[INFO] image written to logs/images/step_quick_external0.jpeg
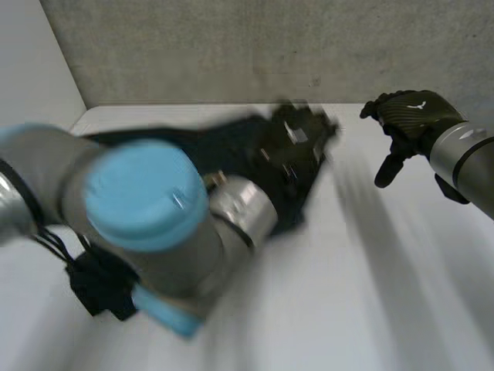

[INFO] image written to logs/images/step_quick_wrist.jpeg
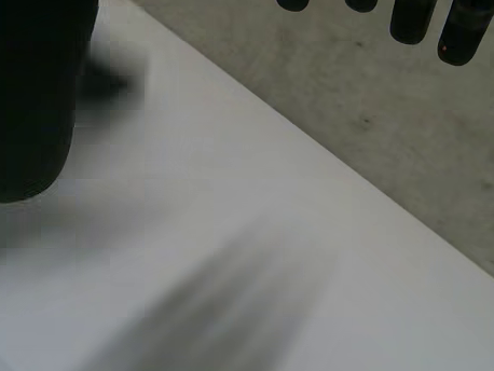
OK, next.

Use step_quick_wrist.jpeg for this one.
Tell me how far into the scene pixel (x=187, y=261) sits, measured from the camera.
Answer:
~43.0 centimeters
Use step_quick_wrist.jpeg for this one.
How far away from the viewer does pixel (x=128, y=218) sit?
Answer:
~44.0 centimeters
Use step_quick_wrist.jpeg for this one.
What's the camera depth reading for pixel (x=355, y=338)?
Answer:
~42.5 centimeters
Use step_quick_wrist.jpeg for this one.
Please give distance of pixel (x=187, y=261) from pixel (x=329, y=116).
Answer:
~36.3 centimeters
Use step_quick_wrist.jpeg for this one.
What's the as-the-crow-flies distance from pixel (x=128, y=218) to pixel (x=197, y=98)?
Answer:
~25.5 centimeters
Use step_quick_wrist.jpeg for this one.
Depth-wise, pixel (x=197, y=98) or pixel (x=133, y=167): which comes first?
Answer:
pixel (x=133, y=167)
